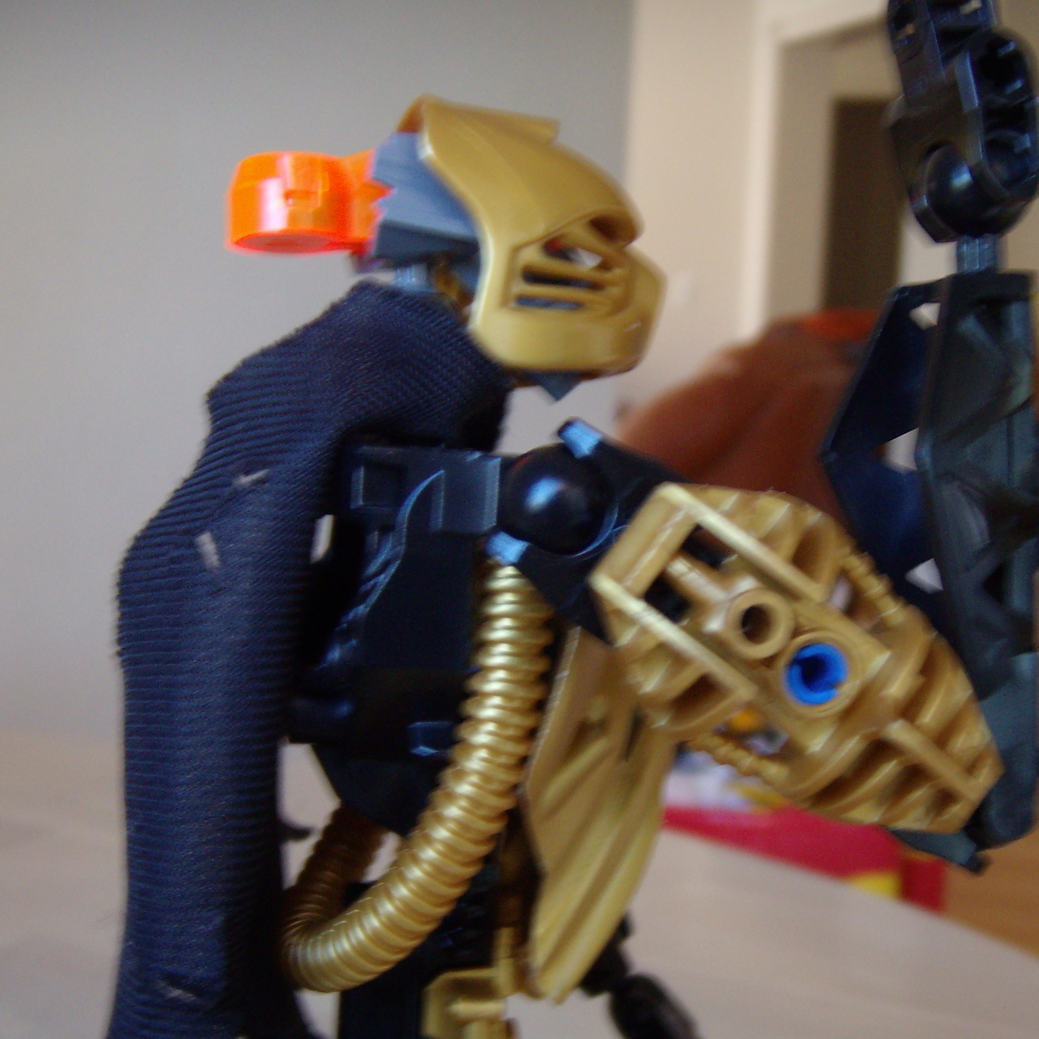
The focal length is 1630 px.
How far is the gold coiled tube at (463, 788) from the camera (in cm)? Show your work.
Opposite edges: (550, 608), (309, 988)
Actual size ~ 4.7 cm
Size in the image = sqrt((550 - 309)**2 + (988 - 608)**2) = 450 px
Distance from the camera = focal length * actual size / size in the image = 1630 * 4.7 / 450 = 17.0 cm
